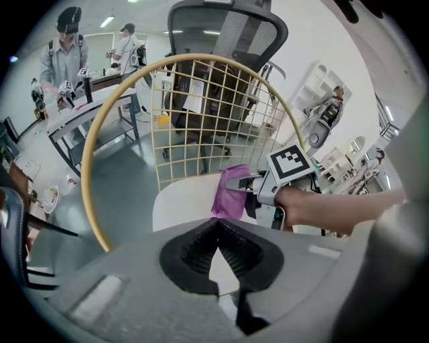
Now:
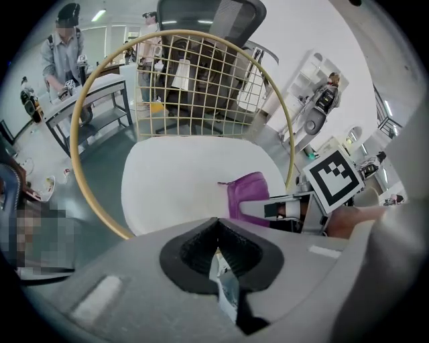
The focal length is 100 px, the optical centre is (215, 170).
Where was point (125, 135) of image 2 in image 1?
[131, 151]
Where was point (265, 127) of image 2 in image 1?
[270, 141]
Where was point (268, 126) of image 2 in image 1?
[273, 139]
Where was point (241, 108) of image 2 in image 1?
[248, 123]
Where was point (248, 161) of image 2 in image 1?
hidden
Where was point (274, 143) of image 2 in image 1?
hidden
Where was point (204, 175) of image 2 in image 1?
hidden
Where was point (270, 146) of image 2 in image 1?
hidden
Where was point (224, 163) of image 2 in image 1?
hidden
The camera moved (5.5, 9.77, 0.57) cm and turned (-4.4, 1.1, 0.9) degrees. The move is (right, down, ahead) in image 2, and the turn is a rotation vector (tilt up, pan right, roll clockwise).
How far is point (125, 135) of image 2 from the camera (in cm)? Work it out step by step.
In image 1: (131, 151)
Lens distortion: too large to triangulate
Estimated depth ≈ 71.9 cm
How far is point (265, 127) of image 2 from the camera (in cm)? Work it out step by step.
In image 1: (270, 141)
Lens distortion: too large to triangulate
Estimated depth ≈ 173.7 cm
